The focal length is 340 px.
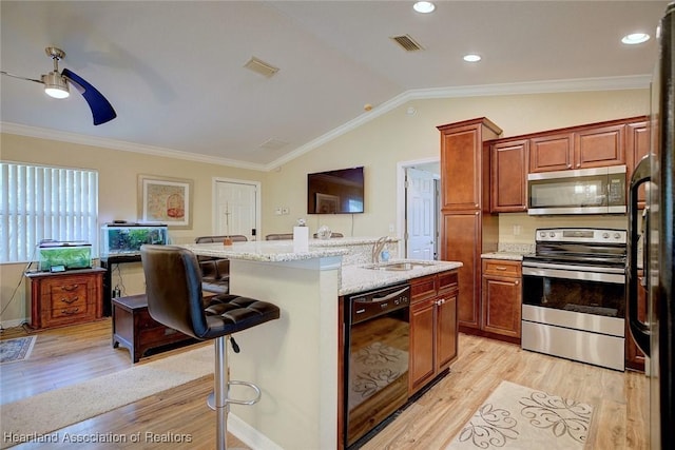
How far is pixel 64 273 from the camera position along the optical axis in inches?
160

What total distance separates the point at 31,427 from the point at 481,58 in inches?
180

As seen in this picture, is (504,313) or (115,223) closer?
(504,313)

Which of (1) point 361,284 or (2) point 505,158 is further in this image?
(2) point 505,158

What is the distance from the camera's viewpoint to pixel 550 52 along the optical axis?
10.0 ft

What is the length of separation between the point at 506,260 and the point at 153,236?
15.6 ft

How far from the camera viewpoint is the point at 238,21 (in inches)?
121

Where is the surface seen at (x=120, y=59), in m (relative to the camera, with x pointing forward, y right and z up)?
(3.22, -2.04, 1.56)

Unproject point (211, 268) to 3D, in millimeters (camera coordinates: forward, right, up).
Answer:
(4535, -1674, -574)

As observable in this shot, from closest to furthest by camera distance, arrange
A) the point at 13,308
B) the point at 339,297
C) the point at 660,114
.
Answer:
1. the point at 660,114
2. the point at 339,297
3. the point at 13,308

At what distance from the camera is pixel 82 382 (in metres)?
2.68

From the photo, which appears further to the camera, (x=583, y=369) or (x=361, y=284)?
(x=583, y=369)

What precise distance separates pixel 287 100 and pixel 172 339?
323cm

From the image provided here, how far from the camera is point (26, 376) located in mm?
2771

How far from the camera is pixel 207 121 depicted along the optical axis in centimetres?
477

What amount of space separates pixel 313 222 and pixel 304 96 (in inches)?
92.8

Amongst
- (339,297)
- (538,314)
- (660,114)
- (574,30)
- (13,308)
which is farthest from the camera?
(13,308)

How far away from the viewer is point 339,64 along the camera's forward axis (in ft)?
13.3

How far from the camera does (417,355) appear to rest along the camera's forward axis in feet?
7.68

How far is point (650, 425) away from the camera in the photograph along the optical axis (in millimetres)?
1081

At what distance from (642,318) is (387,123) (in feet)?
12.6

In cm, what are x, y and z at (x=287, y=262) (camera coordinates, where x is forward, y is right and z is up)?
(178, -26, -20)

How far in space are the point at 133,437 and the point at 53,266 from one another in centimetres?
318
